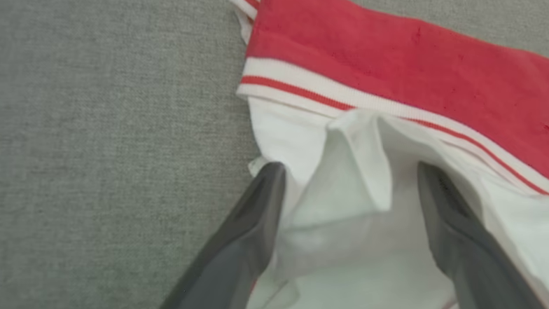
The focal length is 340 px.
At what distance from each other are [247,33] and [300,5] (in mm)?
28

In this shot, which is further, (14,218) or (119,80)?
(119,80)

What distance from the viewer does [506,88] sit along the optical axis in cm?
16.2

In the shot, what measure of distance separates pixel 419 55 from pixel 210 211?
0.123 meters

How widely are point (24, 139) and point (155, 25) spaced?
6.8 cm

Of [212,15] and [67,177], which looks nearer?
[67,177]

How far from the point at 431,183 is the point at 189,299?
6.4cm

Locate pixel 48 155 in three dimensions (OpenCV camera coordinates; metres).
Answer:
(-0.079, 0.000, 0.135)

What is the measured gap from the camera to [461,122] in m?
0.153

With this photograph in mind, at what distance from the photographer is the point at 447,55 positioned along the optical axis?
163 mm

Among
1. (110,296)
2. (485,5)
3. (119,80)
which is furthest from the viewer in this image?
(485,5)

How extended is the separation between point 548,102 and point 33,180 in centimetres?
24.0

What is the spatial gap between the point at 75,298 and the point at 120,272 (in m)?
0.015

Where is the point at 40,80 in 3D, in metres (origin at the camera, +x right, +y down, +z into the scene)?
(-0.088, -0.029, 0.145)

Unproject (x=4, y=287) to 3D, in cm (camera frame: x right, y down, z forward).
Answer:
(-8.5, 4.2, 12.1)

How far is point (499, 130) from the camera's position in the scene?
155 mm

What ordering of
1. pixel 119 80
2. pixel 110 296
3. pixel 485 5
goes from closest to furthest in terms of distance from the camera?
pixel 110 296 → pixel 119 80 → pixel 485 5

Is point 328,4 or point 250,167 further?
point 328,4

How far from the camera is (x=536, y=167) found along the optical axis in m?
0.150

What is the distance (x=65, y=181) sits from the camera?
0.133 metres

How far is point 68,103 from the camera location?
0.143 metres

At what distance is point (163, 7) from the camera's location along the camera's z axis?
6.49 inches

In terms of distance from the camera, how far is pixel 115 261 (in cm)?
12.6
